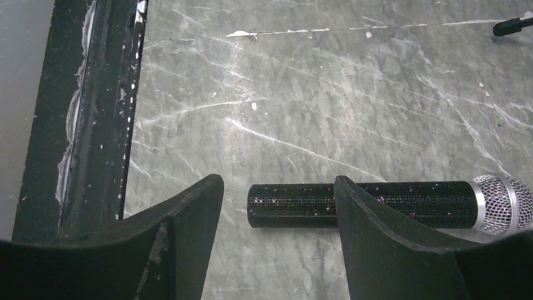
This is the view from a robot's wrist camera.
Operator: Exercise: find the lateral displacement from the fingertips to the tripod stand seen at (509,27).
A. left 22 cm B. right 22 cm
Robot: B
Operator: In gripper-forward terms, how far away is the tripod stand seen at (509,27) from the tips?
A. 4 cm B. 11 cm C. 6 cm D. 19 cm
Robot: D
